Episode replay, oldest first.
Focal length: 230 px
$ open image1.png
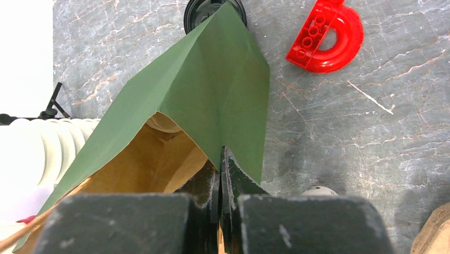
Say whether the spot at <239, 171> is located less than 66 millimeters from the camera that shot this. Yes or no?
no
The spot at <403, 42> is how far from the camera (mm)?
approx. 283 millimeters
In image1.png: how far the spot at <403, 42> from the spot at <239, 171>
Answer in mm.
approx. 309 millimeters
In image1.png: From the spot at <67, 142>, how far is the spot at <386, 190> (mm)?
approx. 416 millimeters
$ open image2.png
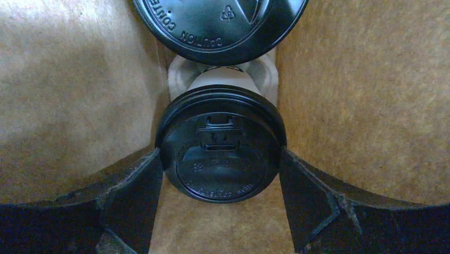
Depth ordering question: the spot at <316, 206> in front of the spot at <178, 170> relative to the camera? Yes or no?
yes
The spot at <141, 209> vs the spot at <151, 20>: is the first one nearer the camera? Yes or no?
yes
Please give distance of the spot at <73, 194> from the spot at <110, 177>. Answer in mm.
approx. 19 millimeters
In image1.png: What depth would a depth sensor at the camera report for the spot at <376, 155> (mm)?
approx. 300 millimeters
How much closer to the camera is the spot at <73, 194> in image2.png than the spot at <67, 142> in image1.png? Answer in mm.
212 millimeters
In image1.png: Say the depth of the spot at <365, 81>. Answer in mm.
approx. 302 millimeters
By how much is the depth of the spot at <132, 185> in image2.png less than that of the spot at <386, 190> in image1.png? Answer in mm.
204 millimeters
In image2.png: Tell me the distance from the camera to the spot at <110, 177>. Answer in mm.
approx. 95 millimeters
